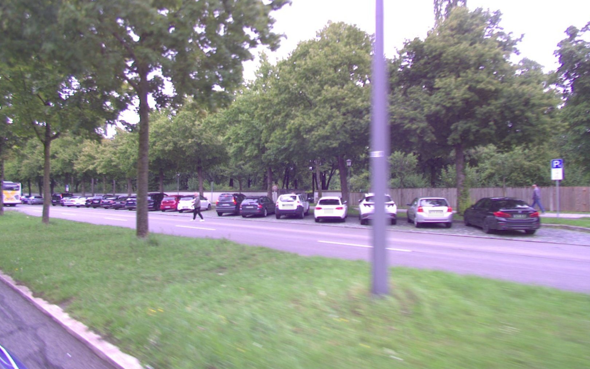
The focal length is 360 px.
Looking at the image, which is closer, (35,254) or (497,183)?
(35,254)

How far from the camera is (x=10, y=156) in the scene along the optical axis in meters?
19.6

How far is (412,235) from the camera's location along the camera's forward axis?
14105mm

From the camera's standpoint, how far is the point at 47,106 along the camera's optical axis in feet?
41.0

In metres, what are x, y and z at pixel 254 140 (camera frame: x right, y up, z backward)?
(-3.20, 3.39, -28.90)

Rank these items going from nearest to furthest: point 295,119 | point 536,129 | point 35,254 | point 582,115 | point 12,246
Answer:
1. point 35,254
2. point 12,246
3. point 536,129
4. point 295,119
5. point 582,115

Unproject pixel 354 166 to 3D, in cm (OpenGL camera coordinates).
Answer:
(692, 203, -4177)

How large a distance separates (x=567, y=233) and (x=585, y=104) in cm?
1973

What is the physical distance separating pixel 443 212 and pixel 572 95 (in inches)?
897

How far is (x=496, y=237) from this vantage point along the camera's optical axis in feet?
45.3

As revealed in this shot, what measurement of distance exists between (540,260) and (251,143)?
22.3 metres

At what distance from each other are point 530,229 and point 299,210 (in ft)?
41.7

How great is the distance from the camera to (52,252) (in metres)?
7.85

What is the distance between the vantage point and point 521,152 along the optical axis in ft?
84.6

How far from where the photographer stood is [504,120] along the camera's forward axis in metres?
17.3

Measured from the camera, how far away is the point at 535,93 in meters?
16.2

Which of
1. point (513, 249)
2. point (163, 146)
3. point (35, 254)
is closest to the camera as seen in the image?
point (35, 254)

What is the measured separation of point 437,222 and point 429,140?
5524 millimetres

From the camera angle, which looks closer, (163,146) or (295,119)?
(295,119)

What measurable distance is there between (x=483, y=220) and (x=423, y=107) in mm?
5970

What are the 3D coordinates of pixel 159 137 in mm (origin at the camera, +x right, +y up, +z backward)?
(-13571, 4573, -36840)

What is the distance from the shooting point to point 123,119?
10938 millimetres

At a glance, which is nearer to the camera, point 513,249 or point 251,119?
point 513,249
